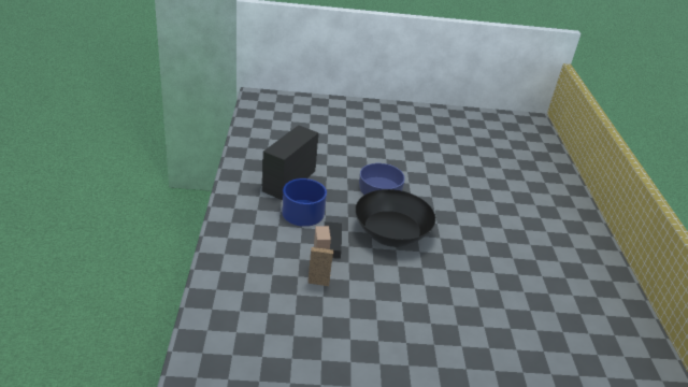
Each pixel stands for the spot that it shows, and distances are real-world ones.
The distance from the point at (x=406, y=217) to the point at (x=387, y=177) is 14.1 cm.
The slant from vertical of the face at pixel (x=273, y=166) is 0 degrees.
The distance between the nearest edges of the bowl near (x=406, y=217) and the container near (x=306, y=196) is 5.8 cm.
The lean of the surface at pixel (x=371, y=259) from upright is 90 degrees.
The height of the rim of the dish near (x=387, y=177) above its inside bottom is 3.3 cm.
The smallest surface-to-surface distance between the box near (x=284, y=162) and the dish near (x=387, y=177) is 9.9 cm.
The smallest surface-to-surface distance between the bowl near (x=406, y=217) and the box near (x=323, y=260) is 11.7 cm.
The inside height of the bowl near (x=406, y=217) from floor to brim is 3.6 cm.
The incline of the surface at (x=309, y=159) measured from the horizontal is 90 degrees.
